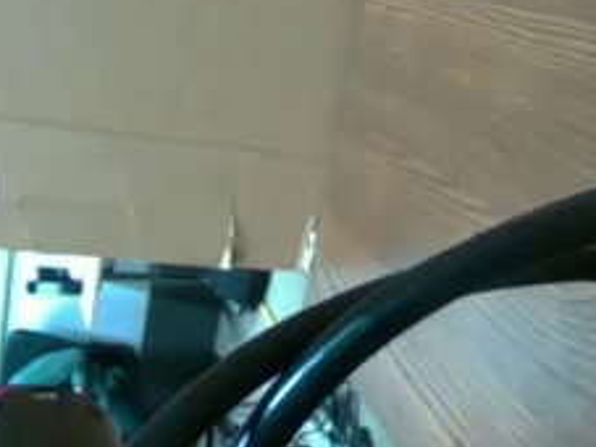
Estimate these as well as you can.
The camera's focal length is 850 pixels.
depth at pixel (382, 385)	87.1 cm
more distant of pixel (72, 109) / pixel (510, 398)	Pixel (72, 109)
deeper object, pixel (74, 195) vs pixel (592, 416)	Pixel (74, 195)
